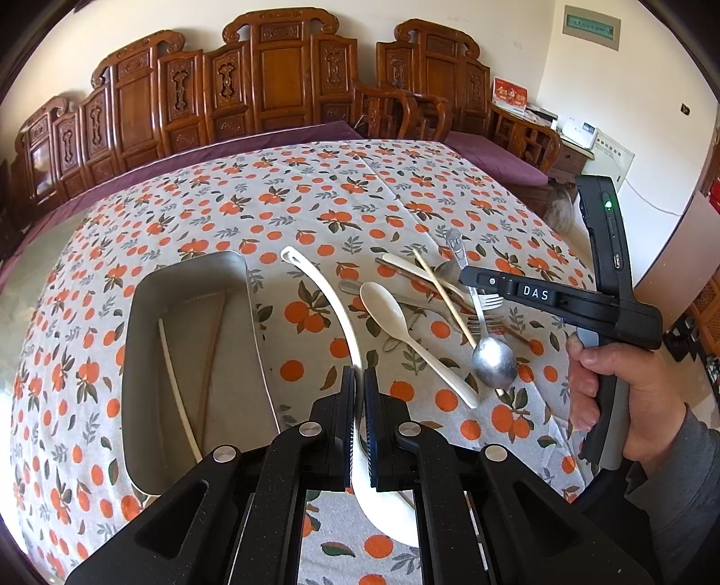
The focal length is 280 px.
<question>Camera-to-point at 174,434 range, in mm? Tell me briefly.</question>
<answer>Maybe 179 mm.</answer>
<question>Which of the two, the point at 355,132 or the point at 244,481, is further from the camera? Tell me briefly.</question>
<answer>The point at 355,132 is further.</answer>
<question>Tell me the distance between the camera and the point at 527,261. Answer in mm. Tell me briefly.</question>
<answer>Close to 362 mm.</answer>
<question>Judging by depth only, is the point at 265,279 nearer to the viewer than the point at 489,347?</question>
<answer>Nope.</answer>
